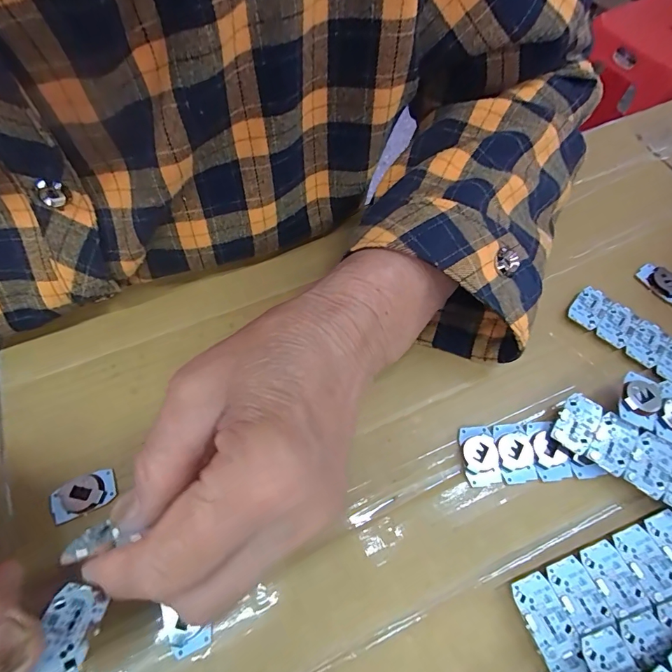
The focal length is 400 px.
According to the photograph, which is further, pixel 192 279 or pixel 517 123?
pixel 192 279

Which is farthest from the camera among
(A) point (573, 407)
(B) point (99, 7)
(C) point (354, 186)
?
(C) point (354, 186)

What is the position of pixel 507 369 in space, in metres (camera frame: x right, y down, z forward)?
(0.098, 0.019, 0.225)

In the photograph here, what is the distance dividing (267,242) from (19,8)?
139mm

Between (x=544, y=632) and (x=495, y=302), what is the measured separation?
143 mm

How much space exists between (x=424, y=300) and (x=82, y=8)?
0.17m

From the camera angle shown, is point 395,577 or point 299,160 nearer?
point 395,577

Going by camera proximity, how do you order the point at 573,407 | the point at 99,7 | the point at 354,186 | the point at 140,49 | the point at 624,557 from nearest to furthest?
1. the point at 99,7
2. the point at 140,49
3. the point at 624,557
4. the point at 573,407
5. the point at 354,186

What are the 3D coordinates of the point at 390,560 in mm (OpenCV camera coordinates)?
(26, 106, 188)

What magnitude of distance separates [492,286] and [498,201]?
51 millimetres

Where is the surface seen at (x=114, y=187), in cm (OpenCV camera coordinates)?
(-10.8, -7.2, 19.4)

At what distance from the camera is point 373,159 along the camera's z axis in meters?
0.23

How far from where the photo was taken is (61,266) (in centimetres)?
20.2

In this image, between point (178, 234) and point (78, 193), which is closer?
point (78, 193)

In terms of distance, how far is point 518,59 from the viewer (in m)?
0.21

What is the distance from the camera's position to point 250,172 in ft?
0.67

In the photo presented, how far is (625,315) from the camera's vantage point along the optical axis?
0.789 feet

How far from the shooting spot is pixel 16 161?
168 mm

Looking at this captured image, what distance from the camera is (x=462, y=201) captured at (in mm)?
190

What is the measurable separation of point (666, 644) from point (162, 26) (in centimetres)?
31.3

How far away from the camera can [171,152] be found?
0.17 meters

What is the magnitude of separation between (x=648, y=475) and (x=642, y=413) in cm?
3.0

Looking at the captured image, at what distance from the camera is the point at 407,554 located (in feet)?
0.62
